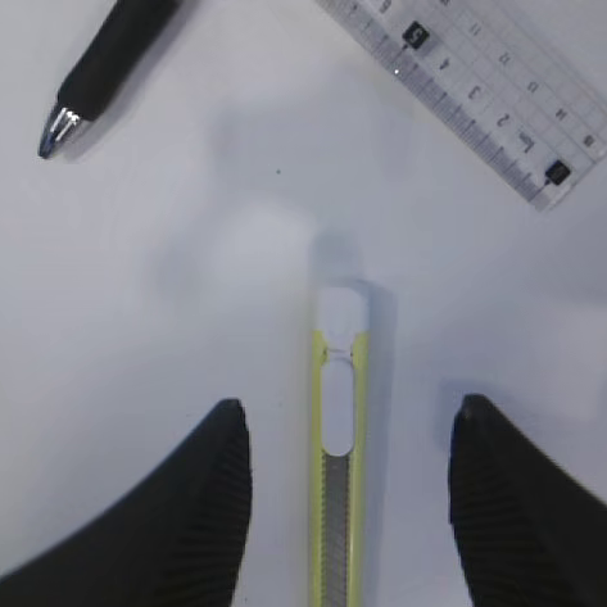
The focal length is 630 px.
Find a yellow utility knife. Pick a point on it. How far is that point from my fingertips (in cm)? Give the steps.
Where the fingertips would meet: pixel (346, 416), depth ≈ 12.1 cm
Yellow utility knife: pixel (343, 304), depth ≈ 16.5 cm
Ahead = object depth - fingertip depth = 16.5 - 12.1 = 4.4 cm
Right of the fingertips ≈ -0.1 cm
Down from the fingertips ≈ -2.0 cm
Distance = √(ahead² + right² + down²) = √(4.4² + (-0.1)² + (-2.0)²) = 4.8 cm
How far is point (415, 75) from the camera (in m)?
0.16
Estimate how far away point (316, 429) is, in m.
0.17
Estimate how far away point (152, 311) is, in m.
0.18
